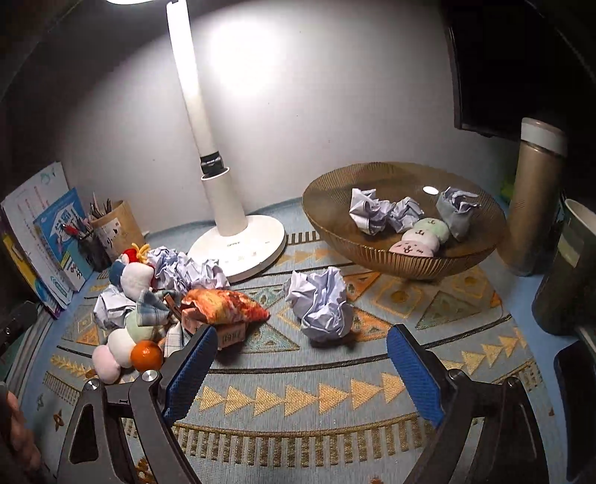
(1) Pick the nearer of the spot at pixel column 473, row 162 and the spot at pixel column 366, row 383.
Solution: The spot at pixel column 366, row 383
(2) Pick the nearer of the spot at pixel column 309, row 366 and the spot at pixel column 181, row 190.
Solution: The spot at pixel column 309, row 366
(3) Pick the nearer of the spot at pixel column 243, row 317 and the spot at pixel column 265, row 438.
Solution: The spot at pixel column 265, row 438
